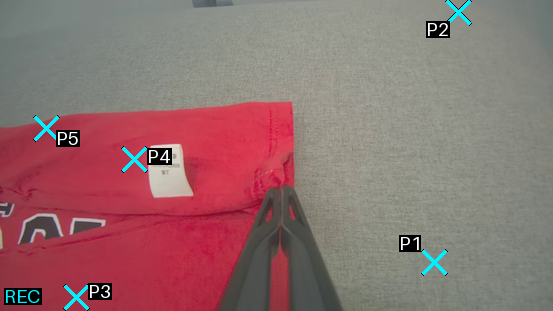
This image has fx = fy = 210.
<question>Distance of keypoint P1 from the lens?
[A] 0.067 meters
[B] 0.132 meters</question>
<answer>B</answer>
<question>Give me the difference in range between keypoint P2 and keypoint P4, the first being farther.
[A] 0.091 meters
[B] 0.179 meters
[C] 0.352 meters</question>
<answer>A</answer>
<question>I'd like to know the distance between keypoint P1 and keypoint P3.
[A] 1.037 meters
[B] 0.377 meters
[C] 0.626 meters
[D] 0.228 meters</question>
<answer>D</answer>
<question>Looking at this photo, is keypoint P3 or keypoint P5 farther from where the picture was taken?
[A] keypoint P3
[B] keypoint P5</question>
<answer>B</answer>
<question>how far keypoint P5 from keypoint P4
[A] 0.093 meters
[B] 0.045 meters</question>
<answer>A</answer>
